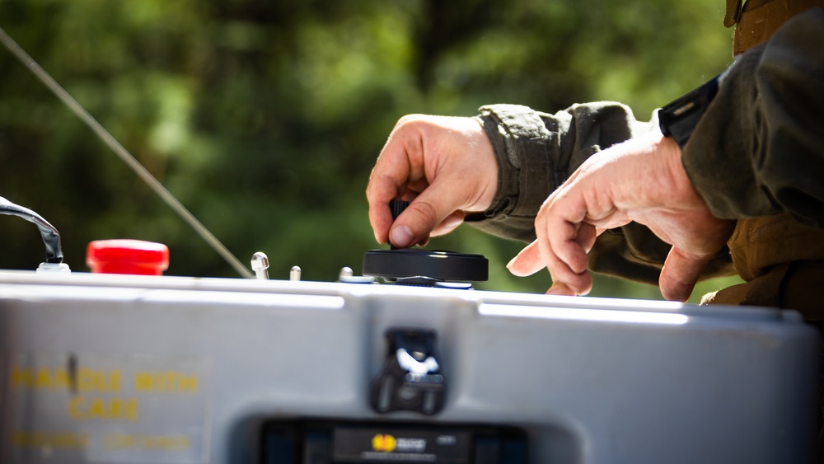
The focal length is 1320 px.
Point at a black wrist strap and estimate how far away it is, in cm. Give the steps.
Location: (686, 112)
Endpoints: (666, 134), (718, 76)
Size in the image = sqrt((718 - 666)**2 + (134 - 76)**2) = 78 px
Real size ~ 5.8 cm
Distance = focal length * real size / size in the image = 1320 * 5.8 / 78 = 98.2 cm
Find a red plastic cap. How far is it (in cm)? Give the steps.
Location: (127, 257)
Endpoints: (86, 255), (168, 259)
Size in the image = sqrt((168 - 86)**2 + (259 - 255)**2) = 82 px
Real size ~ 6.2 cm
Distance = focal length * real size / size in the image = 1320 * 6.2 / 82 = 99.8 cm
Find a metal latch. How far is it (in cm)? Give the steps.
Location: (409, 373)
Endpoints: (405, 410), (415, 329)
Size in the image = sqrt((415 - 405)**2 + (410 - 329)**2) = 82 px
Real size ~ 5.1 cm
Distance = focal length * real size / size in the image = 1320 * 5.1 / 82 = 82.1 cm
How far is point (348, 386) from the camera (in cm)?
83.8
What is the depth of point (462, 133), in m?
1.307
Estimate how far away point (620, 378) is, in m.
0.854
